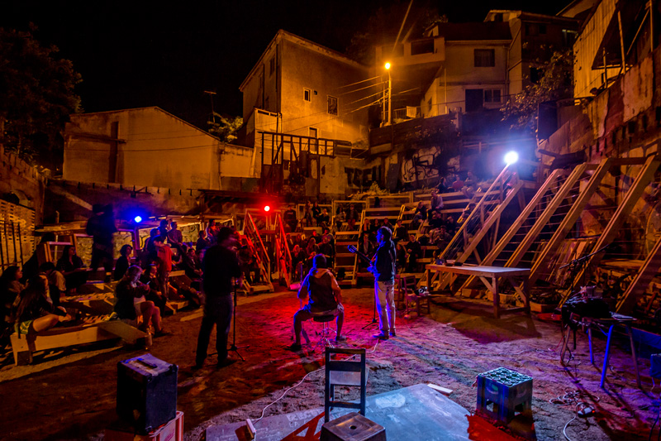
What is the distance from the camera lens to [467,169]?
1950 cm

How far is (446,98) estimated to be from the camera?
912 inches

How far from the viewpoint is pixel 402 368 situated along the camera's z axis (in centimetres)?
459

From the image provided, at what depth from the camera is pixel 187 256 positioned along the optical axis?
9688 millimetres

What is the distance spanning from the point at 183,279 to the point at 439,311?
732cm

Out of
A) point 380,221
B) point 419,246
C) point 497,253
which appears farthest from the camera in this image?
point 380,221

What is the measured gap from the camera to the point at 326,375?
3053mm

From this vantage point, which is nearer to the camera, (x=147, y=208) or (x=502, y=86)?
(x=147, y=208)

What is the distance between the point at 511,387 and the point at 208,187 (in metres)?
21.1

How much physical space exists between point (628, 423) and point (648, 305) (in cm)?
423

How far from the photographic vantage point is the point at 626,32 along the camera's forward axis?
31.2 ft

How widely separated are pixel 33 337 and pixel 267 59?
24130 millimetres

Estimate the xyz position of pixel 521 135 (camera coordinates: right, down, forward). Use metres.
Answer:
(10.86, -4.83, 18.16)

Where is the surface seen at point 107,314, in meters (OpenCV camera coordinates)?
(-5.06, 2.14, 7.27)

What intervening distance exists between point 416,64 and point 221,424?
24657 mm

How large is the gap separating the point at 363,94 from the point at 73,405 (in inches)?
1065

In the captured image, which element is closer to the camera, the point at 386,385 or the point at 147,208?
the point at 386,385

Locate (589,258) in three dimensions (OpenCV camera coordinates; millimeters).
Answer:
(5608, 823, 6926)

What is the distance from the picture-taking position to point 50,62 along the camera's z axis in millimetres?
18375

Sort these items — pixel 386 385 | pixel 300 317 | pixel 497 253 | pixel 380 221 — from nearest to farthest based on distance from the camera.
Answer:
pixel 386 385 < pixel 300 317 < pixel 497 253 < pixel 380 221

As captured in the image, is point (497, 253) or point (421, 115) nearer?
point (497, 253)

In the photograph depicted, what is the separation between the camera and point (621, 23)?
29.7ft

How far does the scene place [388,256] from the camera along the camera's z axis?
232 inches
